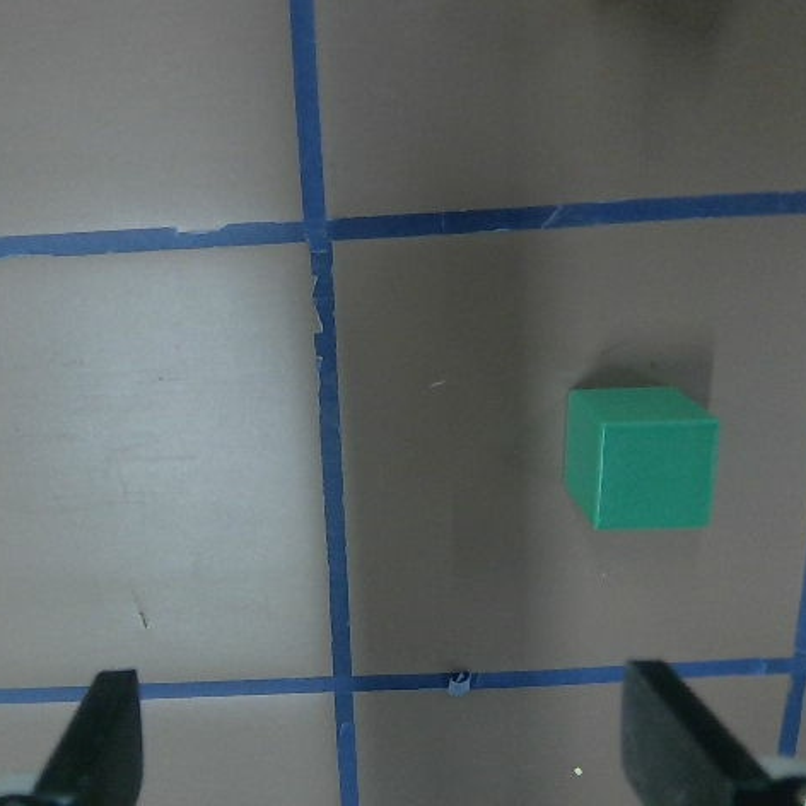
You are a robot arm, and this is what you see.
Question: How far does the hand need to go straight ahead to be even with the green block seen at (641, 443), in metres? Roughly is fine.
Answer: 0.17

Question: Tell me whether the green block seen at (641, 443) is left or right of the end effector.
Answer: right

